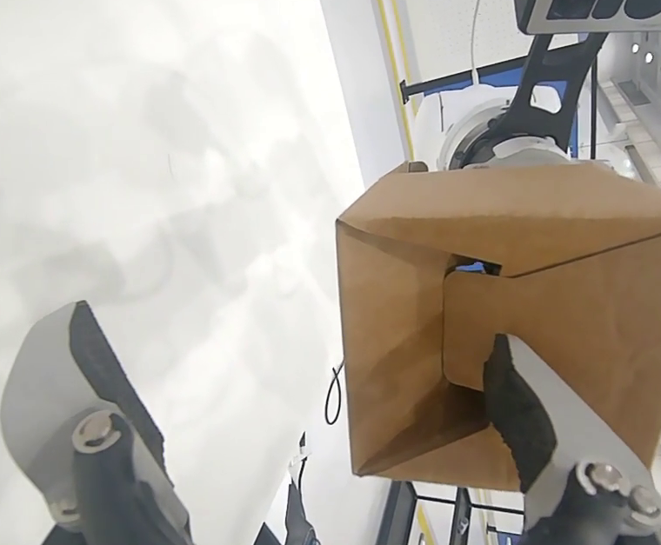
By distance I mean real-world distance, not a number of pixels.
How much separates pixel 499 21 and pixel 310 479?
8.731 feet

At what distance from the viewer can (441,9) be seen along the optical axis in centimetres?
257.5

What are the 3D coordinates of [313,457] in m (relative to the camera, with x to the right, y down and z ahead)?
(-0.069, 0.747, 1.617)

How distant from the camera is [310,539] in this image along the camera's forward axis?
2.753 feet

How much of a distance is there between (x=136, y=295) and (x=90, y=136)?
3.70 inches

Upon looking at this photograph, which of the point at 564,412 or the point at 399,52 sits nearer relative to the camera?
the point at 564,412

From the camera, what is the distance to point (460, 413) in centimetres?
14.8

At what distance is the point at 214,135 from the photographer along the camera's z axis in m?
0.336

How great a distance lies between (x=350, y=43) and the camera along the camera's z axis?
7.480 feet

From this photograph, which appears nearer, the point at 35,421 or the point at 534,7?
the point at 35,421

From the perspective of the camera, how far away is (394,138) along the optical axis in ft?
9.396

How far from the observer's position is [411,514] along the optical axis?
2306mm

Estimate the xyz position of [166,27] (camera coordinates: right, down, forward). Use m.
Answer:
(-0.113, -0.169, 0.299)

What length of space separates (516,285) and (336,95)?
48.6 centimetres

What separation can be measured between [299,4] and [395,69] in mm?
2632

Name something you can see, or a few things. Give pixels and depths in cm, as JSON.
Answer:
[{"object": "carton", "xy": [589, 301], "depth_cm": 11.4}]

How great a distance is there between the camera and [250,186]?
37.6 centimetres

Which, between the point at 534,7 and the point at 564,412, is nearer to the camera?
the point at 564,412
